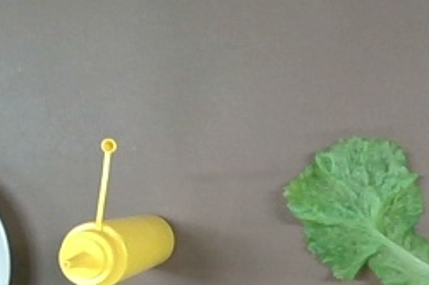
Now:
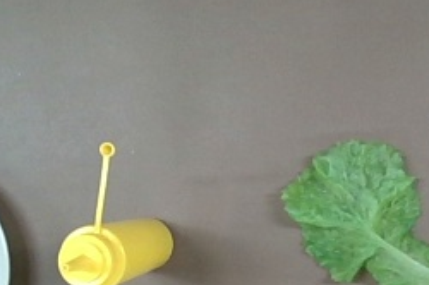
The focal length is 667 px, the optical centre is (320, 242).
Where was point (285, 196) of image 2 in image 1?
[287, 193]
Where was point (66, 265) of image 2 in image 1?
[67, 262]
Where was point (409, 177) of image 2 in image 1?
[412, 174]
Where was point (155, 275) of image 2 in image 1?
[156, 272]
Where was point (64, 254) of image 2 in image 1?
[65, 251]
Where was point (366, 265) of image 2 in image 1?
[368, 262]
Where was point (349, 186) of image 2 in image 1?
[351, 183]
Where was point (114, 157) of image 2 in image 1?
[115, 153]
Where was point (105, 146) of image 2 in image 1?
[106, 142]
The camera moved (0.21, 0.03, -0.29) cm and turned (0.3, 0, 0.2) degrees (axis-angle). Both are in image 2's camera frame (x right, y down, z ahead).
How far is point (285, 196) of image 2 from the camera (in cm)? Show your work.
Match in image 1: (287, 193)
Lens distortion: small
Corrected for the turn = (287, 193) rotated by (-0.3, 0, -0.2) degrees = (287, 197)
Shift in x = 287 - 285 = 2 px, too small to triangulate
Depth by eye ≈ 57.8 cm
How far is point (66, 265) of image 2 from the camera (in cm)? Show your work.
Match in image 1: (67, 262)
Lens distortion: small
Corrected for the turn = (67, 262) rotated by (-0.3, 0, -0.2) degrees = (67, 266)
Shift in x = 67 - 66 = 1 px, too small to triangulate
Depth by eye ≈ 45.2 cm
